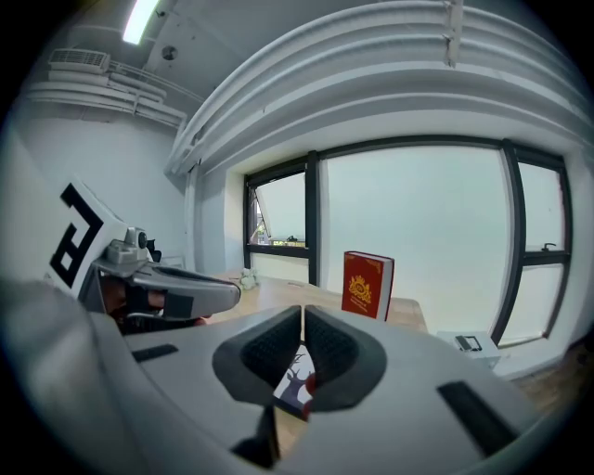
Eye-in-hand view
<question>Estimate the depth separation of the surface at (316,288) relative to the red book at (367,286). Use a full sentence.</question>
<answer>In this image, the surface at (316,288) is behind the red book at (367,286) by roughly 17.7 inches.</answer>
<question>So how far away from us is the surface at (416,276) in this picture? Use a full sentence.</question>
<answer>The distance from the camera to the surface at (416,276) comes out to 32.5 inches.</answer>
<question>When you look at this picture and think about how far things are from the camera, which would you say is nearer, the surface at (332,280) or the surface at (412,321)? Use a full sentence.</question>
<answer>Between the surface at (332,280) and the surface at (412,321), the one more in the foreground is the surface at (412,321).</answer>
